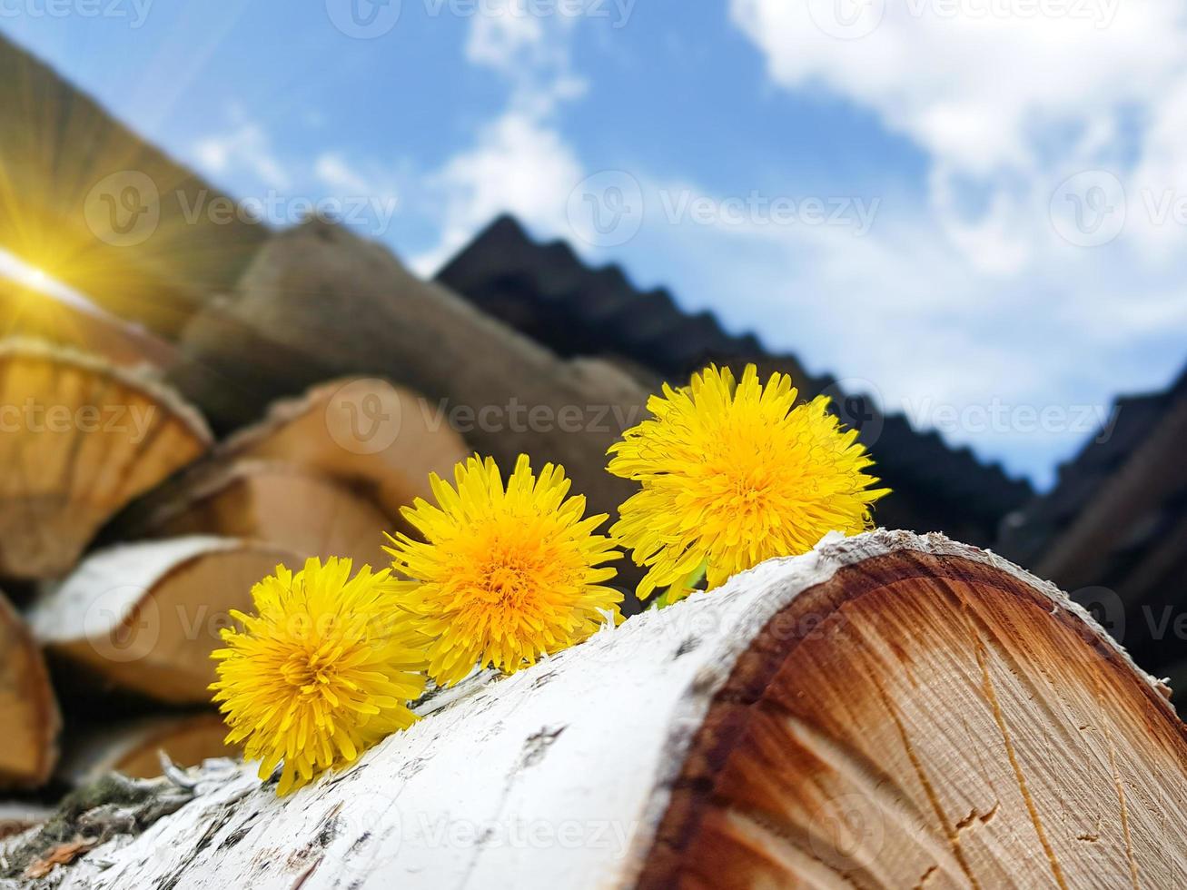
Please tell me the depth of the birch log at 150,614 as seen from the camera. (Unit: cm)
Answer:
73.2 cm
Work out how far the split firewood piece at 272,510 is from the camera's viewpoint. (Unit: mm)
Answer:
825 mm
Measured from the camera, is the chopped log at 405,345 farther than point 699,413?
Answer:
yes
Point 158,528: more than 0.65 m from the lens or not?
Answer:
yes
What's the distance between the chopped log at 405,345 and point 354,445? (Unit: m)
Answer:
0.091 m
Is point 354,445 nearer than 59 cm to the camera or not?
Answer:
no
